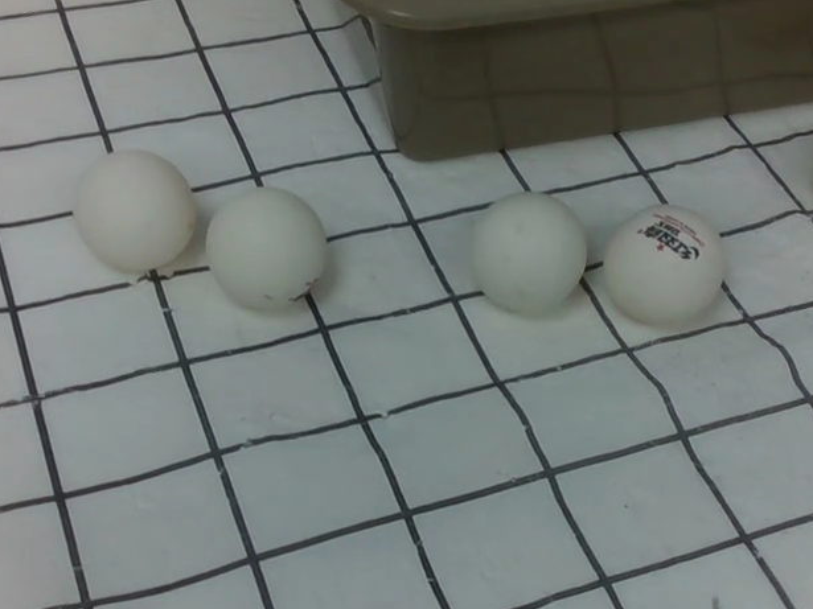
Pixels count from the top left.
In this image, the depth of the plain ball at x=267, y=246 is roughly 39 centimetres.
In reality, the plain ball at x=267, y=246 is 4 centimetres wide.
